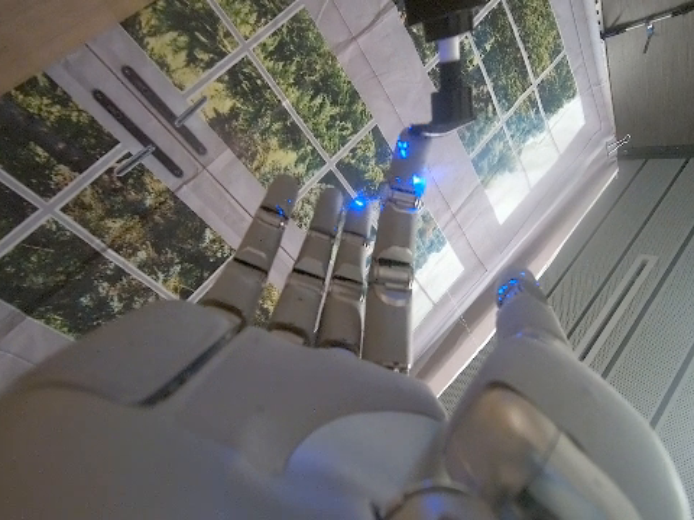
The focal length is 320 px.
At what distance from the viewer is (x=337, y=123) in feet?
1.90

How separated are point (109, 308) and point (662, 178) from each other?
2277mm

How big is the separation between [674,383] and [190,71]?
1.55 meters

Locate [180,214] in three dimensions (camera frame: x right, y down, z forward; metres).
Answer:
(-0.239, -0.061, 0.519)

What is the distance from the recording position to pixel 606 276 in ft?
4.46

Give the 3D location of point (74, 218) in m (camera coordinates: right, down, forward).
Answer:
(-0.346, -0.048, 0.476)

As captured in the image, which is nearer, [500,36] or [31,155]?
[31,155]

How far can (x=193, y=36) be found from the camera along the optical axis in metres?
0.48

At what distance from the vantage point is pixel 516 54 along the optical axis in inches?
26.99

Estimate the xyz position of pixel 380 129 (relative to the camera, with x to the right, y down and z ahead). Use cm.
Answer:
(6.8, -22.6, 61.0)

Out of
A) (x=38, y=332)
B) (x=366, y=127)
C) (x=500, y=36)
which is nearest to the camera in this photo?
(x=38, y=332)

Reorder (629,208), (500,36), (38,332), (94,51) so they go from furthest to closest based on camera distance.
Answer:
(629,208), (500,36), (38,332), (94,51)

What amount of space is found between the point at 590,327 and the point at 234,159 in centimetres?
148.7

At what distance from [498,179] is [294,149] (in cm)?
48.1

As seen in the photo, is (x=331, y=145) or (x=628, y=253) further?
(x=628, y=253)

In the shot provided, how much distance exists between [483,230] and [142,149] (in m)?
0.67

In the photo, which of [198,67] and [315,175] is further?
[315,175]

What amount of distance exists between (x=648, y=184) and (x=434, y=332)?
1.69 meters

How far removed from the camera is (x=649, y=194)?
1.50 meters

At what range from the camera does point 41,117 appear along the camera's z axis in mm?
444

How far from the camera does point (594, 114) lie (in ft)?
2.66

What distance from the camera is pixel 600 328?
4.038ft

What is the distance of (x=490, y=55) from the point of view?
0.67 metres
